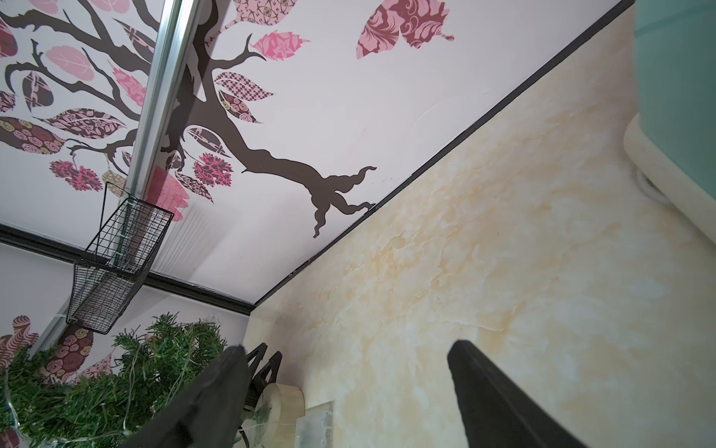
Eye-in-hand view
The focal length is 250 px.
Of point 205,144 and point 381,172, point 205,144 is higher.
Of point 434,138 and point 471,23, point 471,23 is higher.
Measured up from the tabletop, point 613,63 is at 0.0 cm.
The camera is 29.2 cm above the tabletop.
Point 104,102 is 49.9 cm above the tabletop.
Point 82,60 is 53.5 cm above the tabletop.
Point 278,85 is 27.8 cm above the tabletop.
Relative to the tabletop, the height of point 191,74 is 39.7 cm.
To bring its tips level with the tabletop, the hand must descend 22.5 cm.
